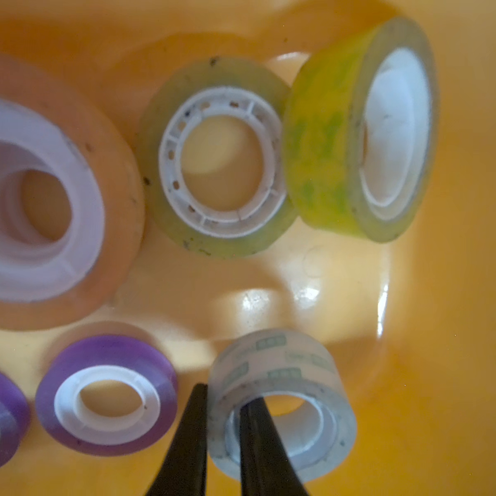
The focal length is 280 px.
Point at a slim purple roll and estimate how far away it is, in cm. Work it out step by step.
Location: (120, 358)
Edges: (36, 395), (176, 395)
Span in the image = 176 - 36 = 140 px
True span ≈ 5.3 cm
Depth = focal length * true span / span in the image = 280 * 5.3 / 140 = 10.6 cm
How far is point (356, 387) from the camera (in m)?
0.124
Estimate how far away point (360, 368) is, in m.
0.124
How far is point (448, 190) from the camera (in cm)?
8.6
